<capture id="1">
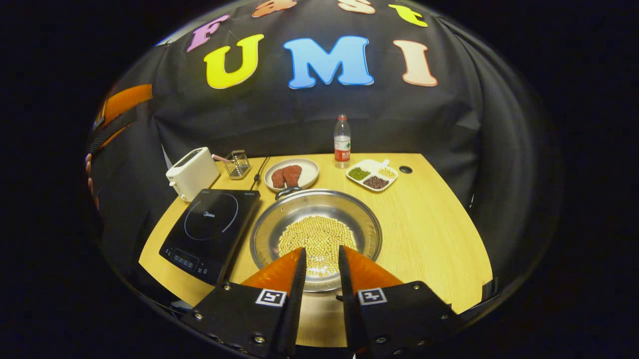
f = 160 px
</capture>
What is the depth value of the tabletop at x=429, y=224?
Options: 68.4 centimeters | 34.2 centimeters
34.2 centimeters
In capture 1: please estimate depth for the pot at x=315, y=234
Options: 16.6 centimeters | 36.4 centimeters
36.4 centimeters
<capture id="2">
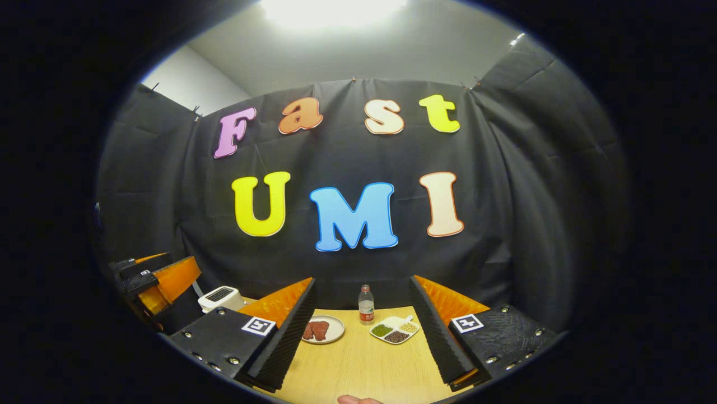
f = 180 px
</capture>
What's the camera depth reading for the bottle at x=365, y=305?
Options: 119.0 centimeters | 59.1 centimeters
59.1 centimeters
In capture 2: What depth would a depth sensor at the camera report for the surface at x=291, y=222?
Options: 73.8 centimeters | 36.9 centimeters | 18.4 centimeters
73.8 centimeters
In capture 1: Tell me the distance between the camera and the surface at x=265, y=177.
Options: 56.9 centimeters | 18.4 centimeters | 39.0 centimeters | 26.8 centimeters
56.9 centimeters
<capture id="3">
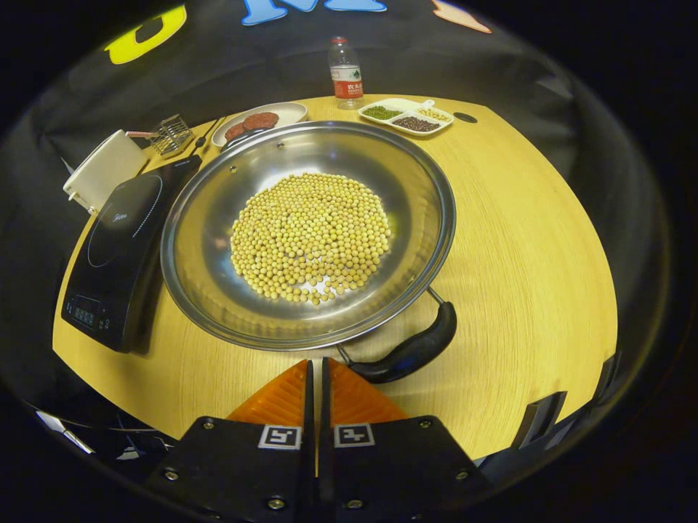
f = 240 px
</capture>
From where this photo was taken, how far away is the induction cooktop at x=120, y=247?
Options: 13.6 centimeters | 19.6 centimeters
19.6 centimeters
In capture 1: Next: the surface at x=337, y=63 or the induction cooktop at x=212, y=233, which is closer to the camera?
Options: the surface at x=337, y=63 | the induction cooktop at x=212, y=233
the induction cooktop at x=212, y=233
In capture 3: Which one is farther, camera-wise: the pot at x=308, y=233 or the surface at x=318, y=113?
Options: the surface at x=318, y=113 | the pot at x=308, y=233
the surface at x=318, y=113
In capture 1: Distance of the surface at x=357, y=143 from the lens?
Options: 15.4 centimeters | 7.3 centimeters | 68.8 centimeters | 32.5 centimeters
68.8 centimeters
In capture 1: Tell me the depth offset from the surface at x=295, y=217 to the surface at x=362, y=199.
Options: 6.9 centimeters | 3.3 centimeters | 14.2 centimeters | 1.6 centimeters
6.9 centimeters
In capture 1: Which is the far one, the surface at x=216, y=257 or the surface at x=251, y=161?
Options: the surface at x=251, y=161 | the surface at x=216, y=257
the surface at x=251, y=161
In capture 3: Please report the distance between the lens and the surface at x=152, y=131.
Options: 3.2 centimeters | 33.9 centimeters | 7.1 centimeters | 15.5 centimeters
33.9 centimeters
